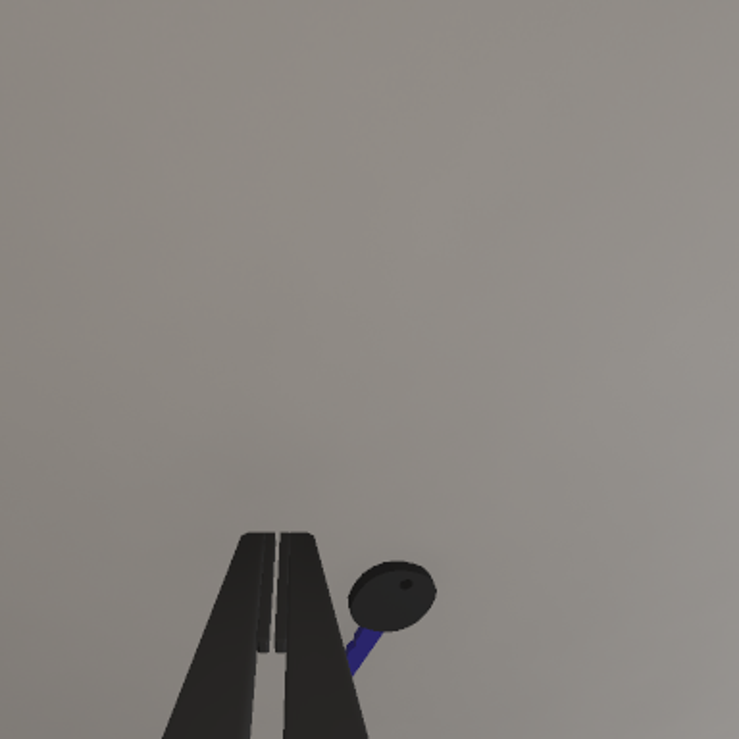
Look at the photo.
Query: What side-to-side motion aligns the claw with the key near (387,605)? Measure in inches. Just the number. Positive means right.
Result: 1.2
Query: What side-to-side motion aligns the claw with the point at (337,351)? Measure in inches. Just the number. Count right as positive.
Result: 0.5
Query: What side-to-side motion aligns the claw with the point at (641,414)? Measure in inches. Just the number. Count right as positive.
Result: 3.7
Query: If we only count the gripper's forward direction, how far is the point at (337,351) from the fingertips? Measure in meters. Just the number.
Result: 0.012
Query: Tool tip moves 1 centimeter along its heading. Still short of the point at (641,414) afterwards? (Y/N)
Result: Y.
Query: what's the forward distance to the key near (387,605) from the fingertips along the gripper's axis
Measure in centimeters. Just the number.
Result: 1.1
